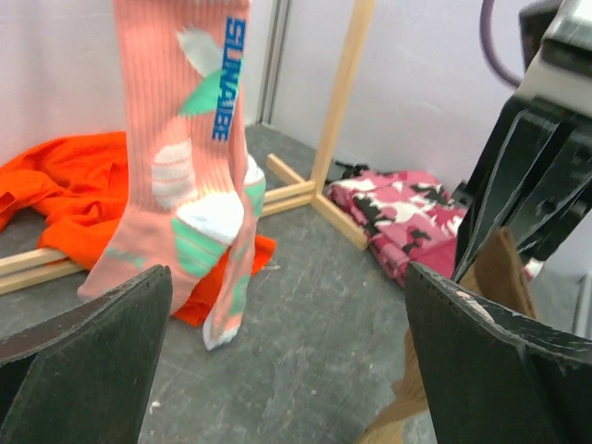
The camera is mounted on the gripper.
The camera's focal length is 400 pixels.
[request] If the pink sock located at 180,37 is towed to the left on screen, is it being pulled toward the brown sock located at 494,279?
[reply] no
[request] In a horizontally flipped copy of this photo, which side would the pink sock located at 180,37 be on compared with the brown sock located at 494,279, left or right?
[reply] right
